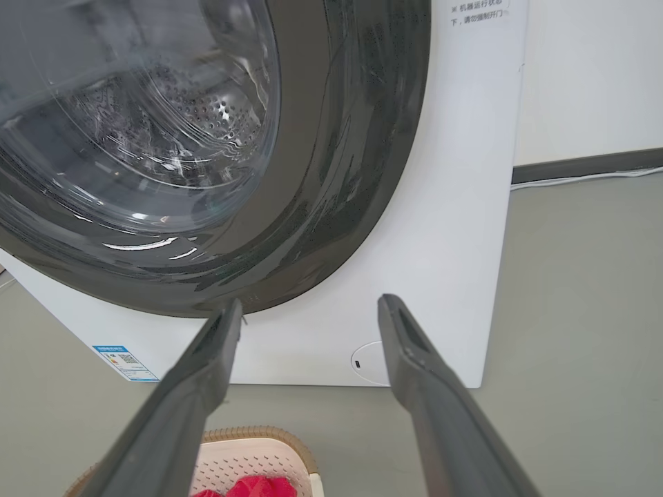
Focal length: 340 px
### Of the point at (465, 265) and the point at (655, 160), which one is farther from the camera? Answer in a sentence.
Of the pair the point at (655, 160) and the point at (465, 265), the one farther out is the point at (655, 160).

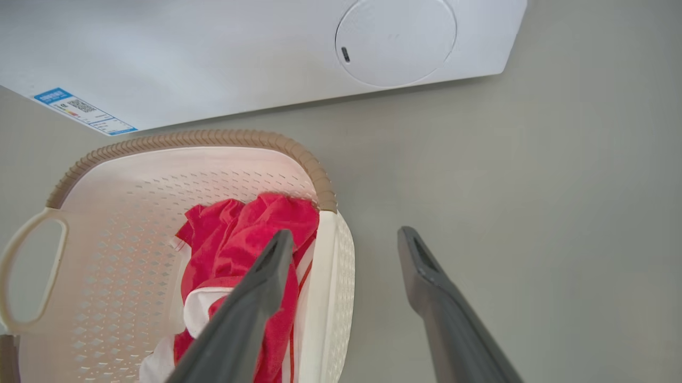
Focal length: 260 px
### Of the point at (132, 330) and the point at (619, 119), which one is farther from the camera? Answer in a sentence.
Of the pair the point at (619, 119) and the point at (132, 330), the one farther out is the point at (132, 330).

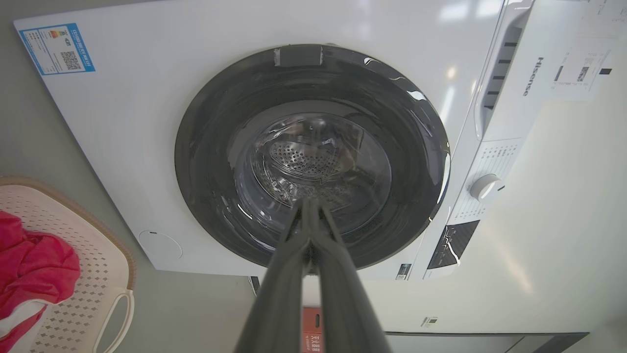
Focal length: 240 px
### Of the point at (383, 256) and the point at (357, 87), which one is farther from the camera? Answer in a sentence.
Of the pair the point at (357, 87) and the point at (383, 256), the one farther out is the point at (383, 256).

